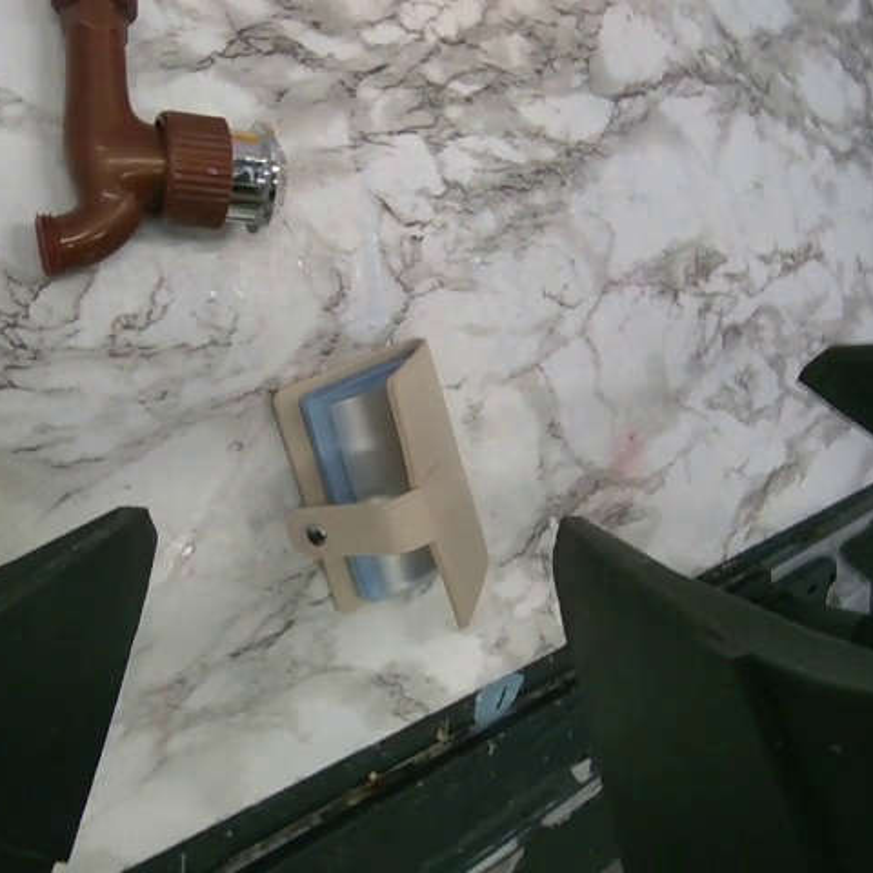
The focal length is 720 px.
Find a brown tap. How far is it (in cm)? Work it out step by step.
Location: (179, 168)
Edges: (64, 137), (273, 137)
Span in the image = 273 - 64 = 209 px
Real span ≈ 6.8 cm
Distance = focal length × real span / span in the image = 720 × 6.8 / 209 = 23.4 cm
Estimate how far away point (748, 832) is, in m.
0.072
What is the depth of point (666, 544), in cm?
45.8
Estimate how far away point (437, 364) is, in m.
0.340
